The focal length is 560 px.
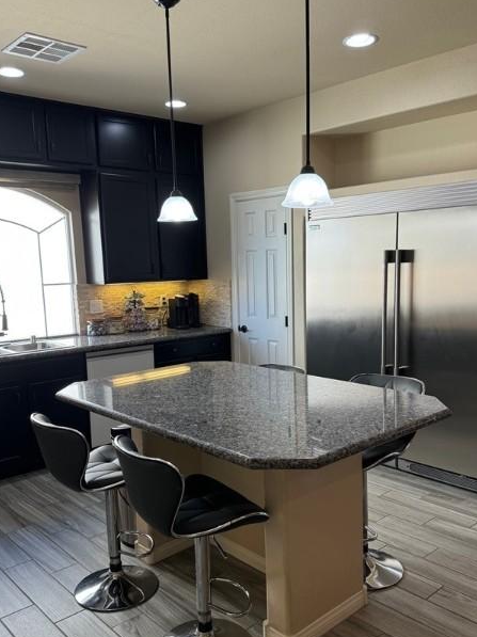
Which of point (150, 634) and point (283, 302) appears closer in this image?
point (150, 634)

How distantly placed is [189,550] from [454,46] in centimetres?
335

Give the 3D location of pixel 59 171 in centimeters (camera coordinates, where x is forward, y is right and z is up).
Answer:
(473, -148, 121)

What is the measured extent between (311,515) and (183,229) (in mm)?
3706

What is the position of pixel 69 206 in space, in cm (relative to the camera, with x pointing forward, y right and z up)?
(497, -147, 97)

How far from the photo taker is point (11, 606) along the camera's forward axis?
8.26 feet

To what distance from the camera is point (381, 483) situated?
379cm

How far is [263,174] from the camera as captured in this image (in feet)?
16.0

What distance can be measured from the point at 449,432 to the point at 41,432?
2.58 metres

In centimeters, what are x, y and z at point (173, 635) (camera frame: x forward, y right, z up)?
(226, -27, -131)

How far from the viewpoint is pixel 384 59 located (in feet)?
12.1

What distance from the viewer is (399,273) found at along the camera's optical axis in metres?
3.80

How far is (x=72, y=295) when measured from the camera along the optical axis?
508 centimetres

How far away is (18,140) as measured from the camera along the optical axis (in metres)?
4.29

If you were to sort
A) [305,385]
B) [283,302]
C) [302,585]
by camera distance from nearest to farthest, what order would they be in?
[302,585] → [305,385] → [283,302]

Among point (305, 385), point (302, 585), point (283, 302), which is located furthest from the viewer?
point (283, 302)

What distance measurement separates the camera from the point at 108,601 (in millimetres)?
2500

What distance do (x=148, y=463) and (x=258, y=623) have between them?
1.03 metres

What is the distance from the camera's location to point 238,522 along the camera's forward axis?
1.94 meters

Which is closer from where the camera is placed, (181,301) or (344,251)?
(344,251)

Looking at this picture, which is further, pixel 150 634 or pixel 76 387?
pixel 76 387

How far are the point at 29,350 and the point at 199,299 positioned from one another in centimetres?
186

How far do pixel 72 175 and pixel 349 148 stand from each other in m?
2.36
